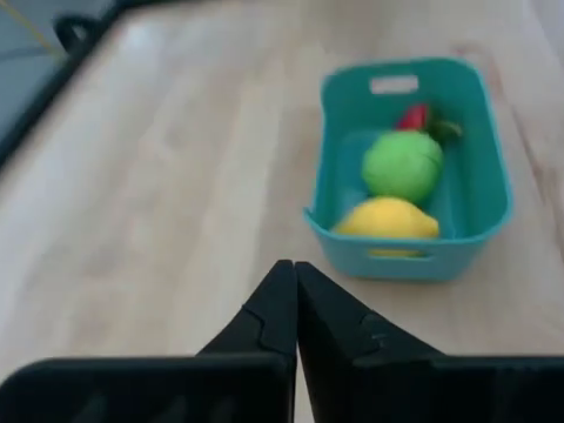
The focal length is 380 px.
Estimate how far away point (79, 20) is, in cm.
55.2
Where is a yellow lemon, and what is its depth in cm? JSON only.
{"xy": [385, 217], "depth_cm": 21.0}
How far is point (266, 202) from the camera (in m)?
0.29
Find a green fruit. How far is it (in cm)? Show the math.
Position in the image: (402, 169)
Edges: (364, 156), (440, 172)
Span in pixels = √((440 - 364)² + (172 - 156)²) = 78 px
Actual span ≈ 4.8 cm
Distance from the camera = focal length · actual span / span in pixels = 380 · 4.8 / 78 = 23.4 cm
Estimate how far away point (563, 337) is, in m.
0.19
